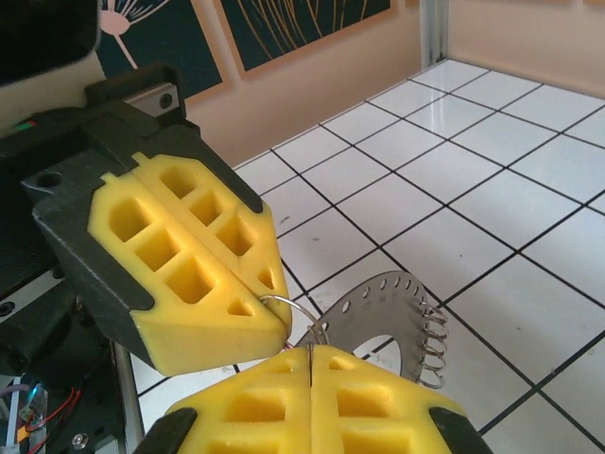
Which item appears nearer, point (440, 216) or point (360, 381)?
point (360, 381)

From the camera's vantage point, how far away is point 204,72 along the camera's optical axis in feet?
1.986

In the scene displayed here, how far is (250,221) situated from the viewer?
0.363ft

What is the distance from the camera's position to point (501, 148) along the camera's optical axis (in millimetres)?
501

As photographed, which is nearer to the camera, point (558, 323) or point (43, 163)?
point (43, 163)

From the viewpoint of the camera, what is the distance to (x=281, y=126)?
0.709 metres

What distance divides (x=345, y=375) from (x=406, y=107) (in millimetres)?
634

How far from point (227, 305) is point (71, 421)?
0.368 meters

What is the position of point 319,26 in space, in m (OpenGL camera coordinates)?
(0.031, 0.361, -0.654)

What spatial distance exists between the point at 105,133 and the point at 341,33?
0.673m

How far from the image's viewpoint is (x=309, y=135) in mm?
650

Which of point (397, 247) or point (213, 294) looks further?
point (397, 247)

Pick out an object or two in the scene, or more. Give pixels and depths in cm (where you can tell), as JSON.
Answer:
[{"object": "flat metal plate", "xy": [402, 307], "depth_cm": 15.2}, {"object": "thin wire keyring", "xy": [291, 304]}]

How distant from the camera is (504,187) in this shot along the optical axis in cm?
44.7

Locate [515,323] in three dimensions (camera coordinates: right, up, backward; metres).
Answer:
(0.189, -0.082, -0.328)

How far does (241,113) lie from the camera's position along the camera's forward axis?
2.184 feet

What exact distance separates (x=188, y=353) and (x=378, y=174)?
1.515 ft

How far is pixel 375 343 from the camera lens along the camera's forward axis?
1.140ft
